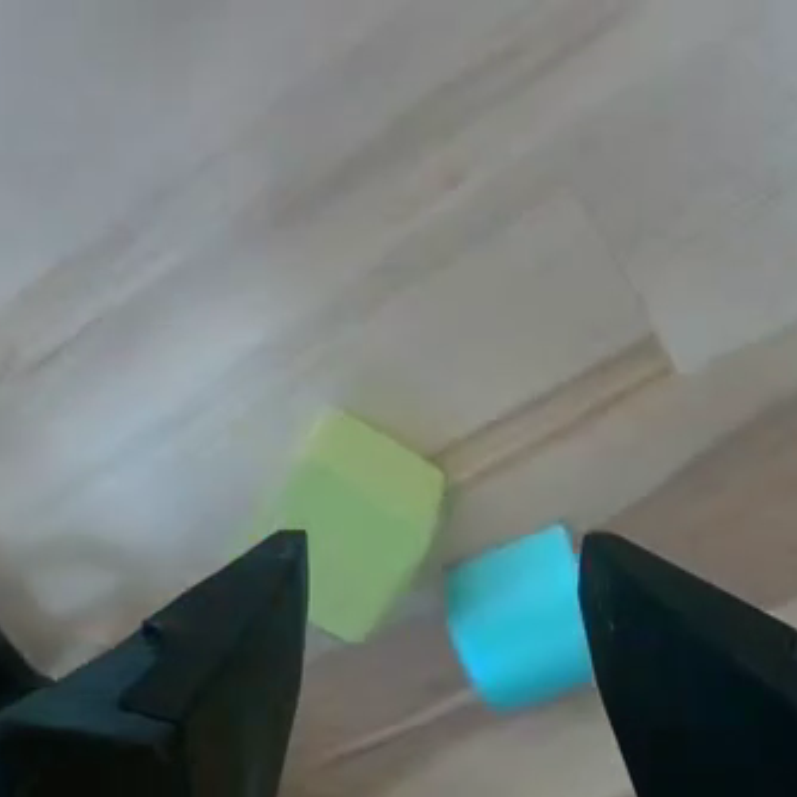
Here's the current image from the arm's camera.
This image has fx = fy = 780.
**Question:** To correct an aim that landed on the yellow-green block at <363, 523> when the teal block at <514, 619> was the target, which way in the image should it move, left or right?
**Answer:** right

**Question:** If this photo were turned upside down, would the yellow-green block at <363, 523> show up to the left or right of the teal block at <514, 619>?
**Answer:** right

